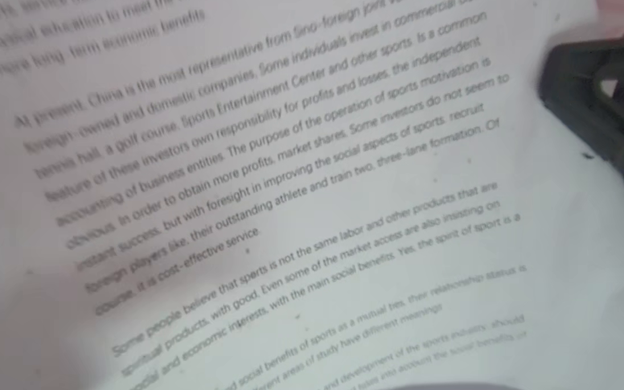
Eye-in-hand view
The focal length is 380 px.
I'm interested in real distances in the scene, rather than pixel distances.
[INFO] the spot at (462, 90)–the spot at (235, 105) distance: 7.5 cm
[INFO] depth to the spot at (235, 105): 10.7 cm
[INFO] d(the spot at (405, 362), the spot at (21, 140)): 15.3 cm
